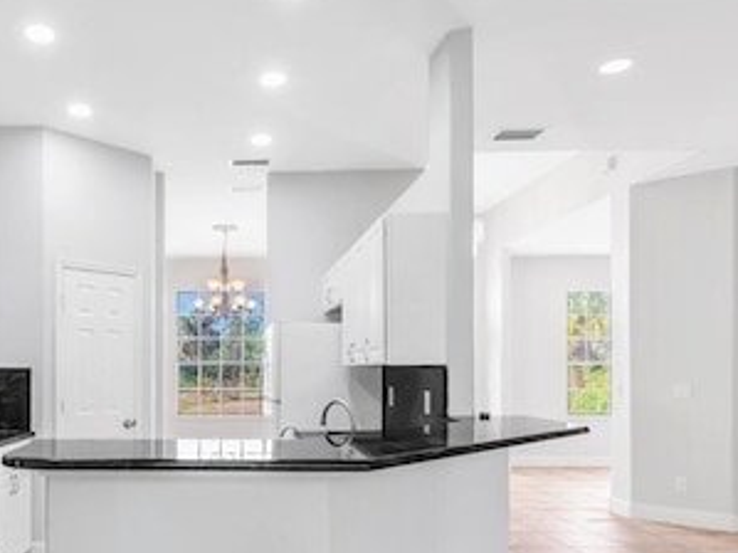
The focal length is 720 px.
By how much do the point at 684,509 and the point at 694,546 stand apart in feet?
2.72

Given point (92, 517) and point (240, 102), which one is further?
point (240, 102)

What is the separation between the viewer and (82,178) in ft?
16.8

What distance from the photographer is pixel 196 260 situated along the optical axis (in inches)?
415

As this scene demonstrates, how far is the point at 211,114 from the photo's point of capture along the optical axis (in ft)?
16.0

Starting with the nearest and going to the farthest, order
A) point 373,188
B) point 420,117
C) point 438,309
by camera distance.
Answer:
point 438,309
point 420,117
point 373,188

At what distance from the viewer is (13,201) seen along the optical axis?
15.6 ft

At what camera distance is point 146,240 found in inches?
218

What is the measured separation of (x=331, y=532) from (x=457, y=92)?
8.11ft

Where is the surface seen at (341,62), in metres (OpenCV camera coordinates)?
(-0.19, -1.16, 4.23)

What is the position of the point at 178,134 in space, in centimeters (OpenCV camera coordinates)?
(-139, -102, 521)

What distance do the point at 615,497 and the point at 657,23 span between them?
470 centimetres

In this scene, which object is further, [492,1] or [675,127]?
[675,127]

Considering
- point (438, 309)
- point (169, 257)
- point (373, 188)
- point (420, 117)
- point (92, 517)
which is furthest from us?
point (169, 257)

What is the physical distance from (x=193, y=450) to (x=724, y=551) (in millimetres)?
5081

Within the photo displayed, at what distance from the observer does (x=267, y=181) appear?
253 inches

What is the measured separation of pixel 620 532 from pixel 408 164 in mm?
3565

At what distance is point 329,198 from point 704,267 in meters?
3.23

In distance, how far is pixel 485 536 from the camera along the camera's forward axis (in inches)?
121

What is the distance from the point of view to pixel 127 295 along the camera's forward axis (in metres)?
5.32

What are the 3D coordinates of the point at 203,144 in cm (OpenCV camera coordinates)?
(-128, -100, 550)

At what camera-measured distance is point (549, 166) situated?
27.0 ft

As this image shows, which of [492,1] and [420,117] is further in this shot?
[420,117]
